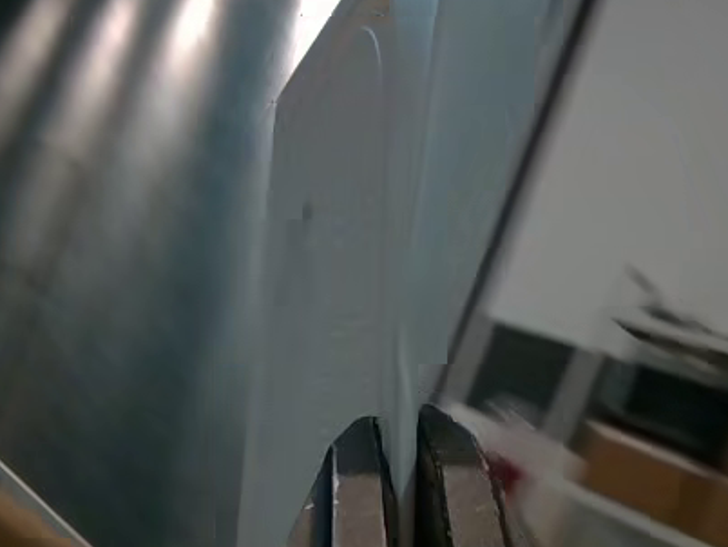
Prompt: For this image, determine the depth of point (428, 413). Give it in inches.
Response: 3 in or so.

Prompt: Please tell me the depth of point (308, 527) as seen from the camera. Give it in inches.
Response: 3 in from the camera.

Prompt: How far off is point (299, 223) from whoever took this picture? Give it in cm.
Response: Point (299, 223) sits about 18 cm away.

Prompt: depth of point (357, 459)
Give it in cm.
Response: Its depth is about 8 cm.

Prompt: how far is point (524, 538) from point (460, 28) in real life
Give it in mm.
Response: It's about 67 mm.

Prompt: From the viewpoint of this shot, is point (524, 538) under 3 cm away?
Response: no

